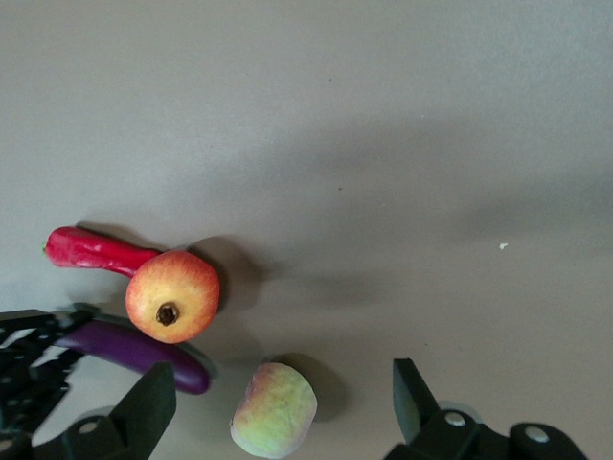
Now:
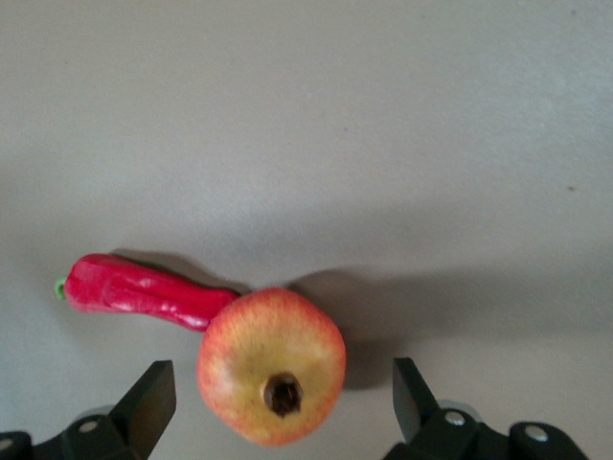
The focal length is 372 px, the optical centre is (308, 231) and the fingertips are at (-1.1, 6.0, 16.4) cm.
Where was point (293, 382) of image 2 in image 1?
[171, 307]
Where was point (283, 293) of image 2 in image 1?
[174, 255]
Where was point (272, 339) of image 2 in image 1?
[162, 284]
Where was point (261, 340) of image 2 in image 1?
[155, 285]
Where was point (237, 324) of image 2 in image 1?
[143, 276]
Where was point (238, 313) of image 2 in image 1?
[144, 269]
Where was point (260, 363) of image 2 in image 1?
[155, 297]
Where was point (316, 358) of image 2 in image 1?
[189, 294]
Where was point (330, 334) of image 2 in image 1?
[202, 279]
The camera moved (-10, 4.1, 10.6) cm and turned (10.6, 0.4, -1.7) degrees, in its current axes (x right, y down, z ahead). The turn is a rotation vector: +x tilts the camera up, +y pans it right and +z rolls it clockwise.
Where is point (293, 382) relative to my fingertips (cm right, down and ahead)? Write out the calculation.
Same point in image 1: (171, 307)
Lens distortion: small
Corrected for the turn = (171, 307) rotated by (-10.6, -0.4, 1.7) degrees = (157, 378)
Shift in x = 157 - 293 = -136 px
Pixels from centre = 157 - 308 = -151 px
Depth = (focal length · move right - pixels from centre · move ahead) / shift = (372 · (-10) - (-151) · 10.6) / (-136) = (-3720 - (-1600.6)) / (-136) = -2119.4 / (-136) = 15.6 cm
Right of the camera = (x - centre x) · depth / focal length = (293 - 308) · 15.6 / 372 = -0.6 cm
Down from the camera = (y - centre y) · depth / focal length = (382 - 231) · 15.6 / 372 = 6.3 cm
Offset = (right, down, depth) - fingertips = (-0.6, 6.3, 15.6) - (-1.1, 6.0, 16.4) = (0.5, 0.3, -0.8) cm
Between the fingers? yes
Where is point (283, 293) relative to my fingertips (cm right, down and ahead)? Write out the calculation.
Same point in image 1: (174, 255)
Lens distortion: small
Corrected for the turn = (174, 255) rotated by (-10.6, -0.4, 1.7) degrees = (165, 322)
Shift in x = 165 - 283 = -118 px
Pixels from centre = 165 - 308 = -143 px
Depth = (focal length · move right - pixels from centre · move ahead) / shift = (372 · (-10) - (-143) · 10.6) / (-118) = (-3720 - (-1515.8)) / (-118) = -2204.2 / (-118) = 18.7 cm
Right of the camera = (x - centre x) · depth / focal length = (283 - 308) · 18.7 / 372 = -1.3 cm
Down from the camera = (y - centre y) · depth / focal length = (293 - 231) · 18.7 / 372 = 3.1 cm
Offset = (right, down, depth) - fingertips = (-1.3, 3.1, 18.7) - (-1.1, 6.0, 16.4) = (-0.2, -2.9, 2.3) cm
Between the fingers? no
